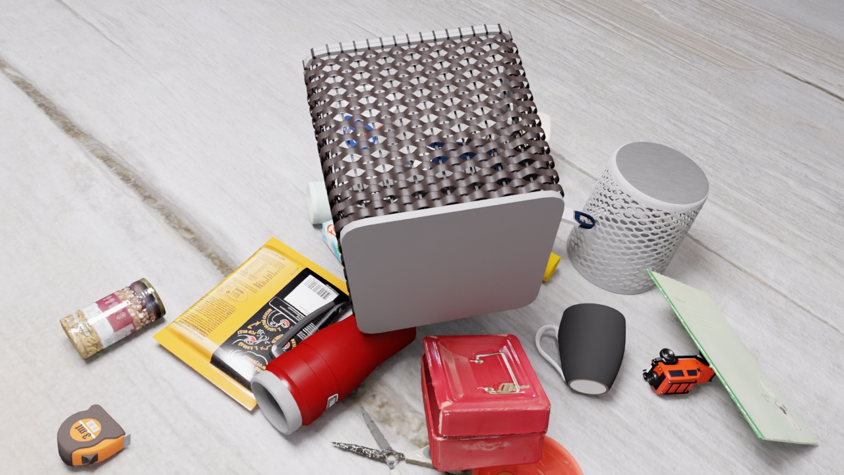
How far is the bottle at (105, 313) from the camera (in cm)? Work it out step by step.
Opposite edges: (70, 341), (157, 293)
Physical span across the view ≈ 12.3 cm
Span in pixels = sqrt((157 - 70)^2 + (341 - 293)^2) = 99 px
Focal length ≈ 610 px
Depth = focal length * physical span / span in pixels = 610 * 12.3 / 99 = 75.8 cm
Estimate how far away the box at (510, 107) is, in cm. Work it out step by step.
Opposite edges: (482, 128), (549, 115)
Physical span across the view ≈ 11.4 cm
Span in pixels = sqrt((549 - 482)^2 + (128 - 115)^2) = 68 px
Depth = focal length * physical span / span in pixels = 610 * 11.4 / 68 = 102.3 cm
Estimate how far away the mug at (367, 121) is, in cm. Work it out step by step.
Opposite edges: (329, 110), (405, 110)
Physical span across the view ≈ 13.2 cm
Span in pixels = 405 - 329 = 76 px
Depth = focal length * physical span / span in pixels = 610 * 13.2 / 76 = 105.9 cm
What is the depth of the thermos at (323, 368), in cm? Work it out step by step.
Opposite edges: (279, 431), (414, 327)
Physical span across the view ≈ 20.8 cm
Span in pixels = sqrt((414 - 279)^2 + (431 - 327)^2) = 170 px
Depth = focal length * physical span / span in pixels = 610 * 20.8 / 170 = 74.6 cm
